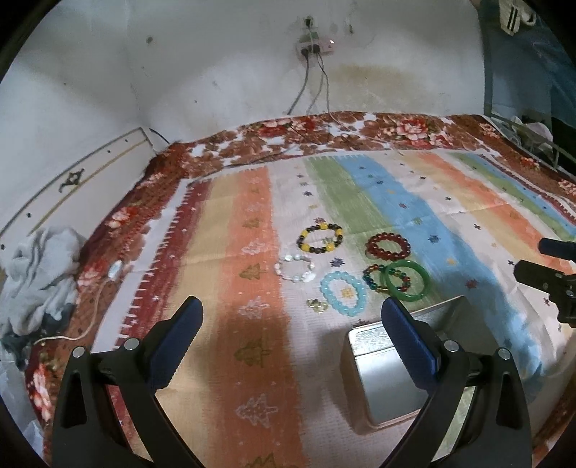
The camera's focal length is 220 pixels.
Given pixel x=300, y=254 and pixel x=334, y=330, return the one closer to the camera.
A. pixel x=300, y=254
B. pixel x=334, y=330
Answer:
B. pixel x=334, y=330
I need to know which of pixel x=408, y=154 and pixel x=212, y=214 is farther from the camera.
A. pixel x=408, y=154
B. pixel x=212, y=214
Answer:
A. pixel x=408, y=154
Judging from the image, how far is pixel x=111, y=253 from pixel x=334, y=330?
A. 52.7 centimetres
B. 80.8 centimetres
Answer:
A. 52.7 centimetres
